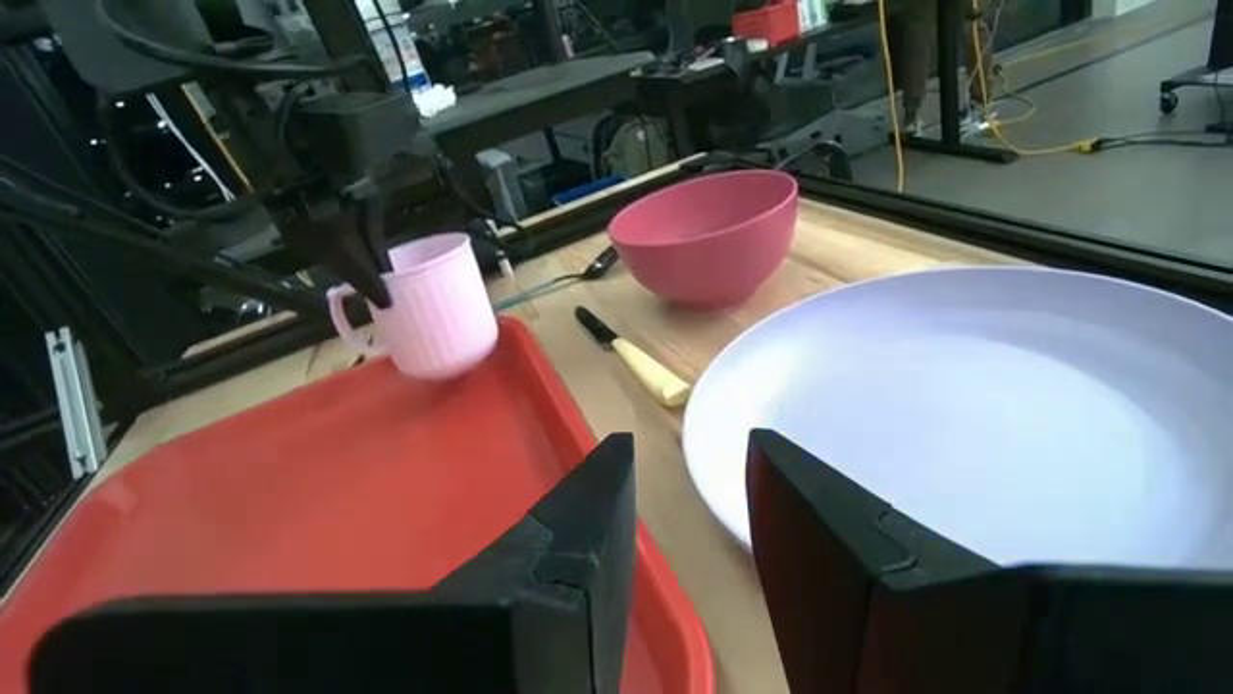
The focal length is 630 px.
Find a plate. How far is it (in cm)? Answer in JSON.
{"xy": [1008, 394], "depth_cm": 32.8}
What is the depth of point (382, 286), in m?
0.43
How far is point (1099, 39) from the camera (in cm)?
382.7
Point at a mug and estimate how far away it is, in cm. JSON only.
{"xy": [438, 319], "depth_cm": 45.9}
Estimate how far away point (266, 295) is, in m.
0.66
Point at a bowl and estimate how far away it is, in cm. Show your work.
Position in the image: (713, 257)
Edge pixels: (622, 254), (791, 230)
Size in the image = √((791 − 622)² + (254 − 230)²) = 171 px
True size ≈ 12.6 cm
Depth = focal length × true size / size in the image = 630 × 12.6 / 171 = 46.4 cm
